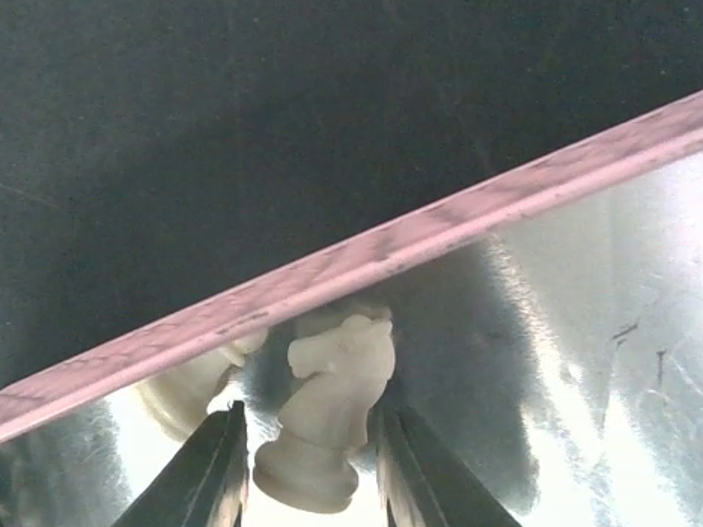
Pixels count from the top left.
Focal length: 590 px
Does pixel (80, 79) lie beyond 0.05m of the camera? Return JSON.
Answer:
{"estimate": true}
Estimate how far from the lens pixel (652, 294) is. (in metres) Return JSON.
Answer:
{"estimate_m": 0.10}
In this picture, how far from the camera is pixel (619, 438)? (in metres) Return JSON.
Answer:
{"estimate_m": 0.11}
